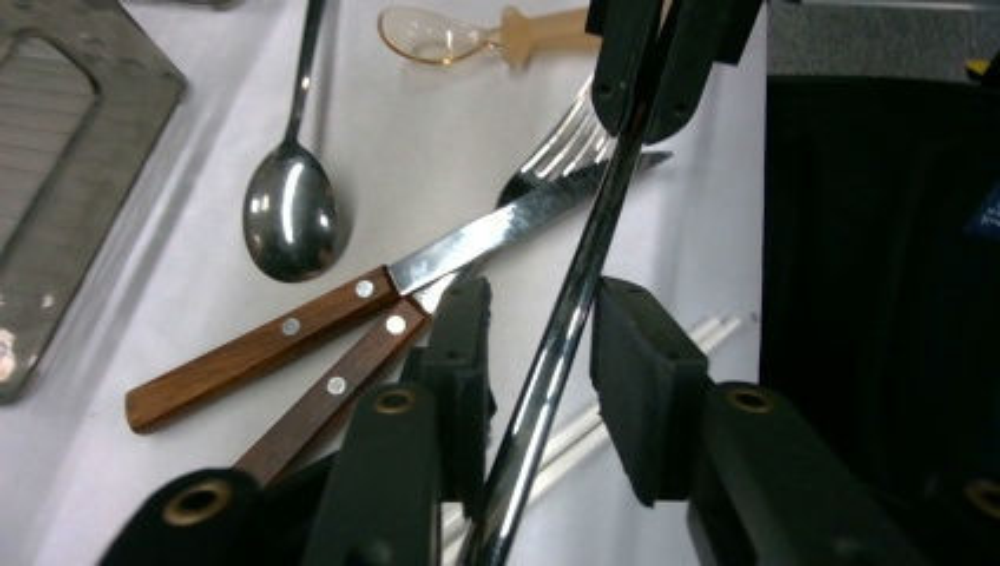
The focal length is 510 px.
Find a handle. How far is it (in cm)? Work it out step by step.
Location: (293, 336)
Edge pixels: (129, 417), (392, 285)
Span in the image = √((392 - 129)² + (417 - 285)²) = 294 px
Real span ≈ 9.6 cm
Depth = focal length × real span / span in the image = 510 × 9.6 / 294 = 16.7 cm
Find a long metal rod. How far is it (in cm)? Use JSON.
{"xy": [522, 446], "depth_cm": 7.9}
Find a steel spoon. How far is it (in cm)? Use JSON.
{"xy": [293, 222], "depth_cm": 18.7}
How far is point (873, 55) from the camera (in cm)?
93.2
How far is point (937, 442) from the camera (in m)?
0.180
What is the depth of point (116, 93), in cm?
19.3
